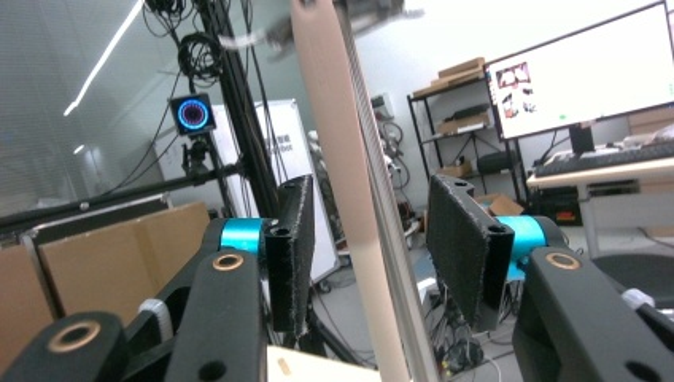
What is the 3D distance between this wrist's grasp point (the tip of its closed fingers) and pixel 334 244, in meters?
2.75

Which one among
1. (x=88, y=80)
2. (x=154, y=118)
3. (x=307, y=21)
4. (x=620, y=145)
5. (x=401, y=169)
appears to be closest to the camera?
(x=307, y=21)

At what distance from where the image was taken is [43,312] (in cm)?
141.7

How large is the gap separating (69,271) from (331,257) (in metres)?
1.62

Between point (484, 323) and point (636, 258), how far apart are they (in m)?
1.12

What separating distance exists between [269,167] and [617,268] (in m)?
1.16

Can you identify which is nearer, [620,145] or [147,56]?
[620,145]

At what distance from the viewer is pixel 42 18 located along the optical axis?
2211mm

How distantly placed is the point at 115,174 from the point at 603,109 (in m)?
2.79

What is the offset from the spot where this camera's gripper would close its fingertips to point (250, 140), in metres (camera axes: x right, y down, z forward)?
(-0.349, -0.205, 1.243)

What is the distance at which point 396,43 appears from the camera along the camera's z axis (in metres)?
3.16

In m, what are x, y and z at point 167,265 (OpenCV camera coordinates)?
(-0.870, 0.381, 1.765)

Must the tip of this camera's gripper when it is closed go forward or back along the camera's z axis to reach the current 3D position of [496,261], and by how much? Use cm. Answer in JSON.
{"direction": "back", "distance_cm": 3.5}

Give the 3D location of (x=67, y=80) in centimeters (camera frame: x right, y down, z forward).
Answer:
(-178.3, -73.1, 226.2)

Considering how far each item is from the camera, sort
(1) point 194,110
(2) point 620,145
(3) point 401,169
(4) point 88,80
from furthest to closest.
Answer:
(3) point 401,169 > (4) point 88,80 > (2) point 620,145 > (1) point 194,110

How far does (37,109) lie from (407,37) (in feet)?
9.23

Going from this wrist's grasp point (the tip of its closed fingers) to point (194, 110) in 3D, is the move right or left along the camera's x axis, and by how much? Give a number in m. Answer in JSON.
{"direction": "left", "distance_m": 0.484}

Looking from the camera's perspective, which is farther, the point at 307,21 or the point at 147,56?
the point at 147,56

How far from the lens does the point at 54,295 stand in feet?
4.82

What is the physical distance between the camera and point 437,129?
2993 mm

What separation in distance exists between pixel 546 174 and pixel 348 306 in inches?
54.59

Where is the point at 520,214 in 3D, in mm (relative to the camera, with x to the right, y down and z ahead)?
(1357, 171, 2540)

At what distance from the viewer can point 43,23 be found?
7.261ft

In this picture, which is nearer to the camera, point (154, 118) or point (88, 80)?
point (88, 80)

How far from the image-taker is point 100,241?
1588 mm

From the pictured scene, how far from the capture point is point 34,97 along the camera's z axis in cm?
213.8

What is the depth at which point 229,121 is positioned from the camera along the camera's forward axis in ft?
4.47
